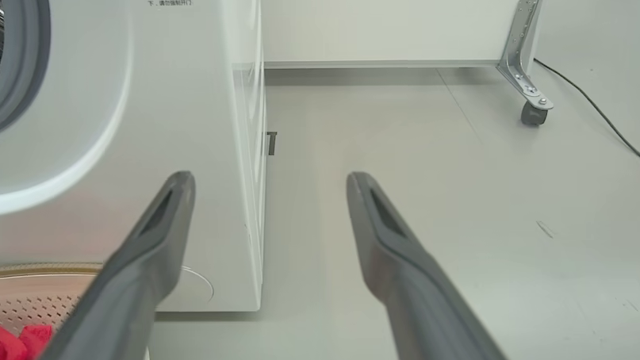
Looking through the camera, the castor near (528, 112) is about 825 millimetres away.
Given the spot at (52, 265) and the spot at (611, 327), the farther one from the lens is the spot at (611, 327).
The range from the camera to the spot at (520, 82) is 853 millimetres.
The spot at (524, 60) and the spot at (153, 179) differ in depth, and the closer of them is the spot at (153, 179).
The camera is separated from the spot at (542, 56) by 1059 millimetres.
